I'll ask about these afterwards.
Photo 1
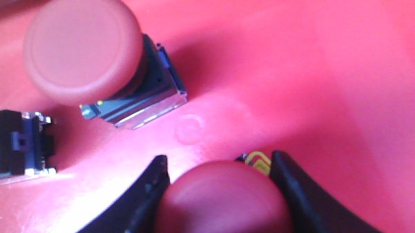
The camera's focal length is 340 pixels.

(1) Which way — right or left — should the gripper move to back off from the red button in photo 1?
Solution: right
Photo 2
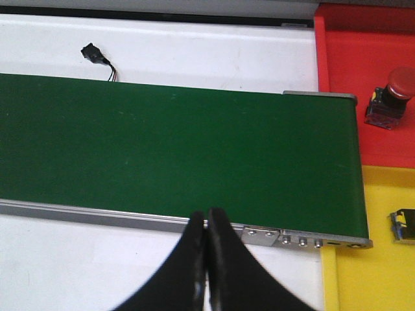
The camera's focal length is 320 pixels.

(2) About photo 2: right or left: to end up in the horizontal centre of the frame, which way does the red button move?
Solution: left
